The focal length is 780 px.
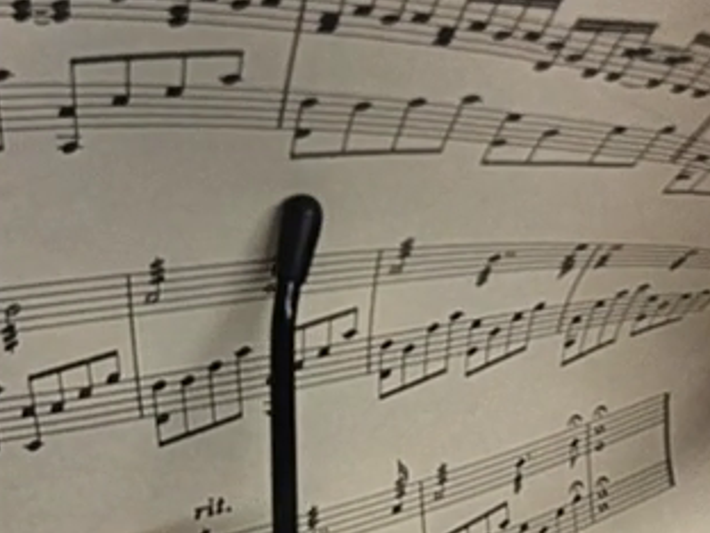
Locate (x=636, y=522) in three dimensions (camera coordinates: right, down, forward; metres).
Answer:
(0.064, 0.058, 0.162)

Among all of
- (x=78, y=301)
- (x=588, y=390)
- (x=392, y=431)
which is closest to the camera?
(x=78, y=301)

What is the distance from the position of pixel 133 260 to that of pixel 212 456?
0.04m

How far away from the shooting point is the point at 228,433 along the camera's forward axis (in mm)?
117

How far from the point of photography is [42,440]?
10.4cm

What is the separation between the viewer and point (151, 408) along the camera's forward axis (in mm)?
111

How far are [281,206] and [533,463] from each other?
0.08 metres

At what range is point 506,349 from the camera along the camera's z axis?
0.14 m

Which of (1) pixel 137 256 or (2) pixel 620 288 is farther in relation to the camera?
(2) pixel 620 288

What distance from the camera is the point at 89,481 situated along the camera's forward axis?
0.356 ft

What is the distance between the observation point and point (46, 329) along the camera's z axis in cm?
10.1

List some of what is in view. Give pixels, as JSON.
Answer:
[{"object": "thin black page-retaining wire", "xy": [283, 365]}, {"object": "yellowish sheet-music page", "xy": [135, 160]}]

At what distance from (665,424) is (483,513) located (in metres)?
0.05

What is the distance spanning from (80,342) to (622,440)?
4.61 inches

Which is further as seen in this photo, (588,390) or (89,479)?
(588,390)

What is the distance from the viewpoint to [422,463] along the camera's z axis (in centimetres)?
13.7

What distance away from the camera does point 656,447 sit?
16.7 centimetres

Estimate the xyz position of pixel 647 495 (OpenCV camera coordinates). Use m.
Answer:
(0.067, 0.052, 0.165)
